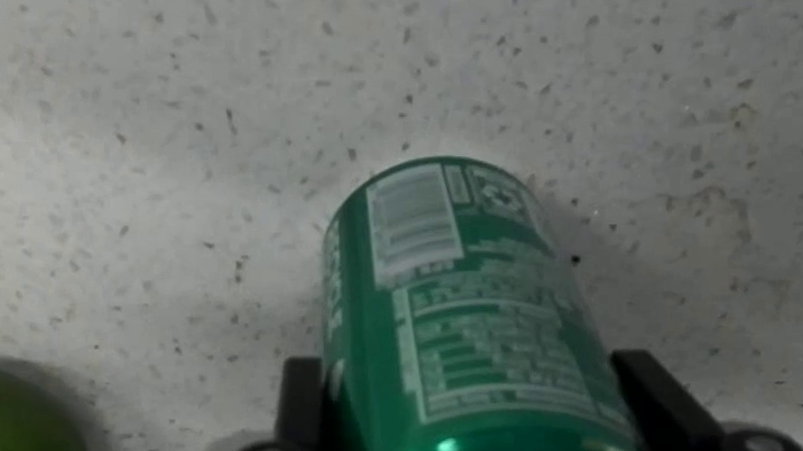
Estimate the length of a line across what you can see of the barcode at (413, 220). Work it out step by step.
Physical size ≈ 1.7 cm
Endpoints: (370, 234), (452, 209)
Size in pixels = sqrt((452 - 370)^2 + (234 - 209)^2) = 86 px
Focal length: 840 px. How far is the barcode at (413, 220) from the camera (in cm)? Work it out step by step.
Depth = focal length * physical size / size in pixels = 840 * 1.7 / 86 = 16.6 cm
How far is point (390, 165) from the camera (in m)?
0.201
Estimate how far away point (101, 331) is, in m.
0.232
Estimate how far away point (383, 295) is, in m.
0.157
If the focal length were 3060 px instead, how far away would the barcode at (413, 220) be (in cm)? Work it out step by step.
Depth = focal length * physical size / size in pixels = 3060 * 1.7 / 86 = 60.5 cm
